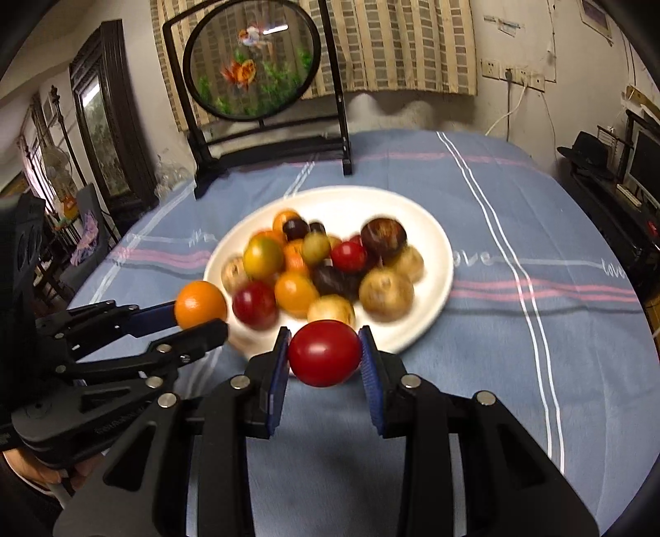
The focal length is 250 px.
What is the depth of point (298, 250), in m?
0.242
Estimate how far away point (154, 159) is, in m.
1.276
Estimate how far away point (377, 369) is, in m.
0.085
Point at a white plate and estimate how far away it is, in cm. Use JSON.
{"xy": [342, 209], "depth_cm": 32.7}
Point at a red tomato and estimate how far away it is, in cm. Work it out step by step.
Location: (326, 349)
Edge pixels: (324, 319), (324, 387)
Size in pixels = 387 - 319 = 68 px
Real size: about 2.9 cm
Distance = focal length * real size / size in pixels = 250 * 2.9 / 68 = 10.7 cm
